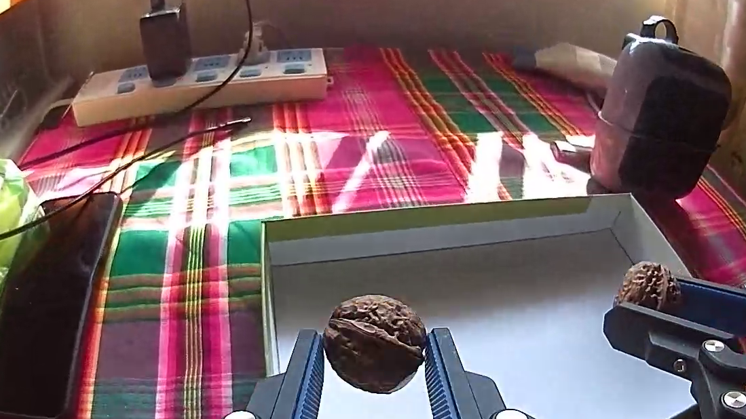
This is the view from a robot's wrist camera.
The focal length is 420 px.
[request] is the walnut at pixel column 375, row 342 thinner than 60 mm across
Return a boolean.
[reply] True
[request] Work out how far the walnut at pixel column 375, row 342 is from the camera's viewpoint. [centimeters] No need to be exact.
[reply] 11 cm, roughly.
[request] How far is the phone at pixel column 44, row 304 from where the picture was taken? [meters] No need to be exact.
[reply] That's 0.19 m.
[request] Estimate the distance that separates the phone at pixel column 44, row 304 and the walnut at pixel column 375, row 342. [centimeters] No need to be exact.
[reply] That's roughly 21 cm.
